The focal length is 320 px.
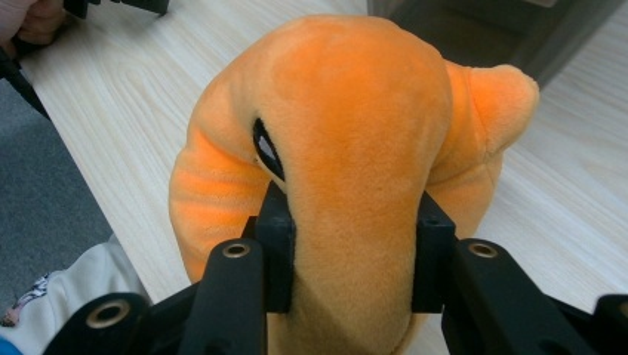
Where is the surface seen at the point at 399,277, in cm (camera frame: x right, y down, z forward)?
(1.9, 2.2, 7.2)

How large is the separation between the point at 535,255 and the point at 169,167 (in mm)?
232

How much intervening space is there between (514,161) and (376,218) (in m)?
0.168

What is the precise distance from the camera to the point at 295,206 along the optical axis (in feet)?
0.240

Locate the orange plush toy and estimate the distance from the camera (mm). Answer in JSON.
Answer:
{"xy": [348, 141], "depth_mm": 71}

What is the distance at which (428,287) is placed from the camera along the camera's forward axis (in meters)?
0.075

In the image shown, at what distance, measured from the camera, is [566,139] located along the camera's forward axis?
19.9 cm

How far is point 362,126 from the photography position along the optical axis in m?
0.071

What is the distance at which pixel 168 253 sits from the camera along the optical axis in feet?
0.647

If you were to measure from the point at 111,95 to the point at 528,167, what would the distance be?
0.311 meters

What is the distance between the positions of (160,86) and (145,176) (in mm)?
83

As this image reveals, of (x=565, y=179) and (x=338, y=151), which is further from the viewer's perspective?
(x=565, y=179)

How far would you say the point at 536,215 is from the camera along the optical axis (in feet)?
0.594

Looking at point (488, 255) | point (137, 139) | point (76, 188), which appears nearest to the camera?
point (488, 255)

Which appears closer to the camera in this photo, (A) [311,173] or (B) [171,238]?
(A) [311,173]

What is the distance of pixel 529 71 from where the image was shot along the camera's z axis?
0.222m

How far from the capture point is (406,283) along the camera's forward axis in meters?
0.073

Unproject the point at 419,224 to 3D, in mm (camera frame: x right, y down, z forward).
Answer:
(25, 11, 75)
